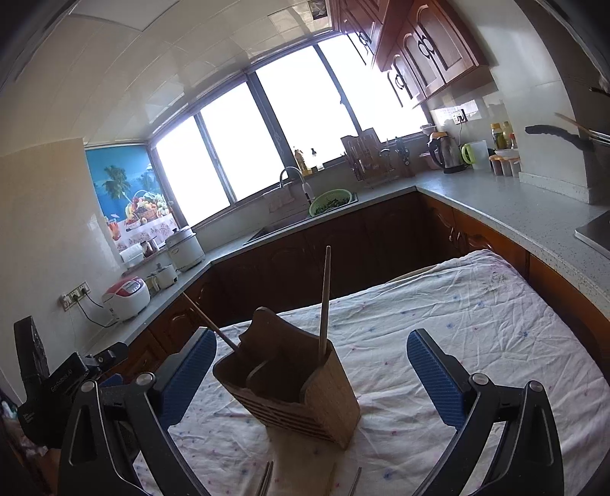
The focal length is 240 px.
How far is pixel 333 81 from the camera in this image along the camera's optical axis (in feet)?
5.200

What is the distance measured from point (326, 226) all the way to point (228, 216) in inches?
44.39

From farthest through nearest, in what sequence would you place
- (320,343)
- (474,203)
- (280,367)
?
(474,203) > (280,367) > (320,343)

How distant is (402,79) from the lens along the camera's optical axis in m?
1.114

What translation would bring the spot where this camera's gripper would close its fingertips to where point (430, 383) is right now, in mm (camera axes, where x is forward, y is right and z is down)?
(-50, 49, 14)

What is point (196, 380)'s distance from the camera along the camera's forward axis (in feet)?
0.282

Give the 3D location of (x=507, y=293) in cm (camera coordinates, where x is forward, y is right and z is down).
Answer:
(31.1, 35.7, 5.7)

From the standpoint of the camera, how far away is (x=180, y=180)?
2.153 m

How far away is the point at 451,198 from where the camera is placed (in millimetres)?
730

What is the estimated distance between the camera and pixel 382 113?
1642 millimetres

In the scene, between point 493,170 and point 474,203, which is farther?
point 493,170

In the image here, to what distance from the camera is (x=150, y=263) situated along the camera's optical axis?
1.620 meters

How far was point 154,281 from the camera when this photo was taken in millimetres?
1340

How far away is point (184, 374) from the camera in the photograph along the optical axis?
0.076 metres

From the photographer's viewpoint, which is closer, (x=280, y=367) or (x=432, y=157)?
(x=280, y=367)

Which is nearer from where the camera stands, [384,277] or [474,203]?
[474,203]

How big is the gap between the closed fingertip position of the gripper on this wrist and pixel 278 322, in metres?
0.124

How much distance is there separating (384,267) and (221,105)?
2076mm

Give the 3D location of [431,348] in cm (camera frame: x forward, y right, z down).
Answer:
(8.5, 5.1, 3.7)

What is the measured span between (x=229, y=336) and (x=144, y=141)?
258.6 centimetres

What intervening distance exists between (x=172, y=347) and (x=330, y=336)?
103.3 cm

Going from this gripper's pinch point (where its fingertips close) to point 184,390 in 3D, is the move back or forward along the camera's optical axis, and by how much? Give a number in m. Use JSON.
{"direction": "back", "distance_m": 0.055}

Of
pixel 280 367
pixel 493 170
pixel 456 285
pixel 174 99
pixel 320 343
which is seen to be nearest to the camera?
pixel 320 343

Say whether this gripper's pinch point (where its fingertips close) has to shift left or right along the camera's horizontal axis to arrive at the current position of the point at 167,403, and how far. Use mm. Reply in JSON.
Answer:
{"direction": "left", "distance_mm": 52}

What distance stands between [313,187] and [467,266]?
150.3 cm

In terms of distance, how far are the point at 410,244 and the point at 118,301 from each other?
1728mm

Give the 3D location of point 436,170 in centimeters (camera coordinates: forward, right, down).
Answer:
(135.1, 86.5, -62.3)
